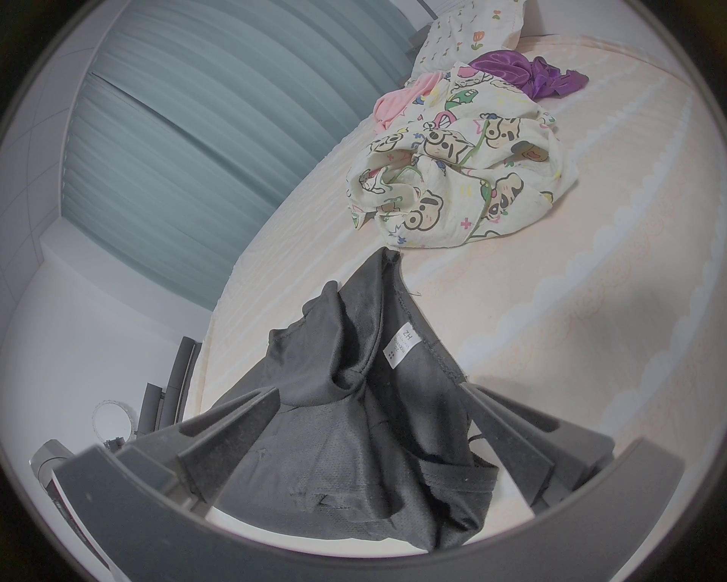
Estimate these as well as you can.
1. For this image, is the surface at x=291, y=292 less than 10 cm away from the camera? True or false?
false
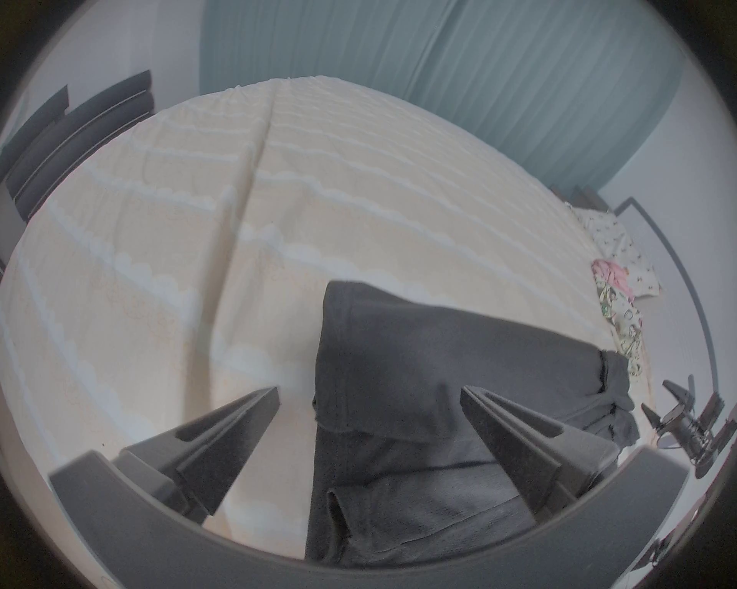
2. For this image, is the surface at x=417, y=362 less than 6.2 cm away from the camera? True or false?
false
